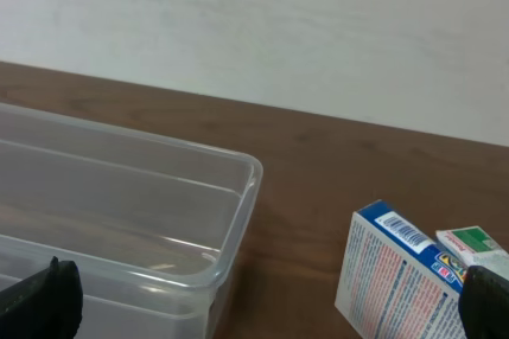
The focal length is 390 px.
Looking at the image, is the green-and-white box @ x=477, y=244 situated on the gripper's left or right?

right

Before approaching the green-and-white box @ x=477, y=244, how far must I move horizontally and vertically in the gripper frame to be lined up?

right: 7.1 in, then down: 5.4 in

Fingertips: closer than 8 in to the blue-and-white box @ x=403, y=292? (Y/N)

Y

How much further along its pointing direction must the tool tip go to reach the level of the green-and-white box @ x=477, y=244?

7.9 in

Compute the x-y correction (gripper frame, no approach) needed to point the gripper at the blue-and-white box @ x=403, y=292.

right: 3.0 in, then down: 3.7 in

